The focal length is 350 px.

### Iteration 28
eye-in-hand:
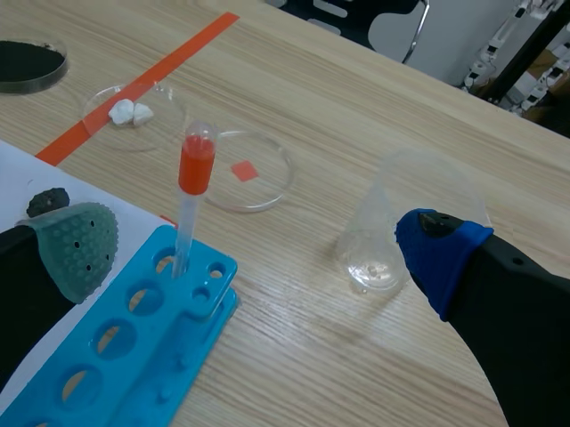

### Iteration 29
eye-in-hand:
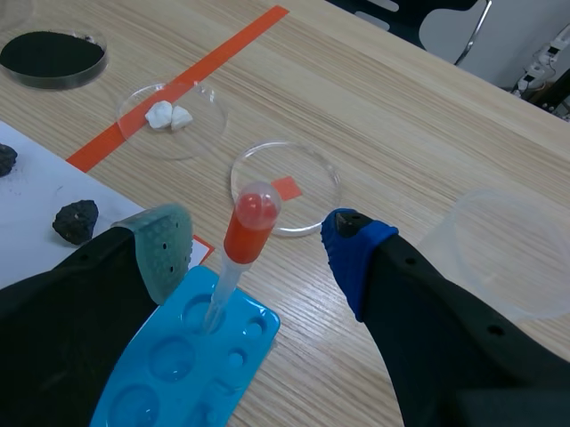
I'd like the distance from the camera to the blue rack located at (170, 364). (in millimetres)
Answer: Approximately 144mm.
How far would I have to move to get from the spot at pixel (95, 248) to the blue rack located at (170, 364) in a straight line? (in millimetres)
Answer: Approximately 70mm.
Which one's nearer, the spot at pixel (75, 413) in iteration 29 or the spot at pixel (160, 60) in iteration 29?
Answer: The spot at pixel (75, 413) in iteration 29.
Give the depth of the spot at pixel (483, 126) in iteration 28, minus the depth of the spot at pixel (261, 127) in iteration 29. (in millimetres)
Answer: 127mm.
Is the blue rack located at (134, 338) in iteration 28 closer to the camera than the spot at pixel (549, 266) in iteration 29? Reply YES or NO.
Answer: YES.
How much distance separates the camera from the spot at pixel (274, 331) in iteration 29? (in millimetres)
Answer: Approximately 160mm.
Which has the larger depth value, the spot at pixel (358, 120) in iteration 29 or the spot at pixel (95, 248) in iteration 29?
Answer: The spot at pixel (358, 120) in iteration 29.
